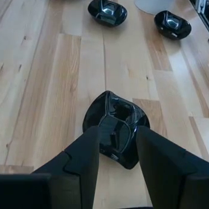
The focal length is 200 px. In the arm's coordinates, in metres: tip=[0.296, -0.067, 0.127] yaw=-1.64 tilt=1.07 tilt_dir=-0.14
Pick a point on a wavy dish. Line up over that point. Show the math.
Wavy dish: at (115, 127)
Where the gripper would land: (94, 201)
Error right in the image ≈ 0.018 m
Error up in the image ≈ 0.071 m
Image right, in the arm's axes = (cos(yaw), sin(yaw)) = (cos(-1.64), sin(-1.64)) = (-0.069, -0.998)
Image up, in the arm's axes = (-sin(yaw), cos(yaw)) = (0.998, -0.069)
Move = error right × image right + error up × image up = 0.018 × (-0.069, -0.998) + 0.071 × (0.998, -0.069) = (0.070, -0.023) m
Target = tip + move = (0.296, -0.067) + (0.070, -0.023) = (0.366, -0.090) m
Length of the move = √(0.070² + (-0.023)²) = 0.074 m
Lined up before moving (within 0.02 m)? 0.074 ≥ 0.02, so no
